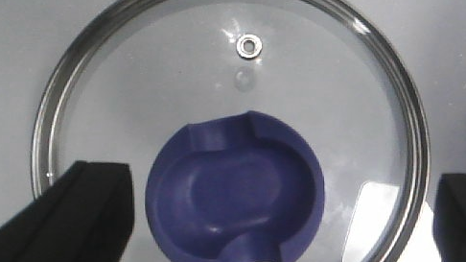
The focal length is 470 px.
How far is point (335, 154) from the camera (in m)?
0.221
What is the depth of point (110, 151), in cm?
21.1
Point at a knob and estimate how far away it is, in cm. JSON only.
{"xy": [235, 199], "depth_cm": 16.7}
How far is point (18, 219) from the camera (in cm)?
8.3
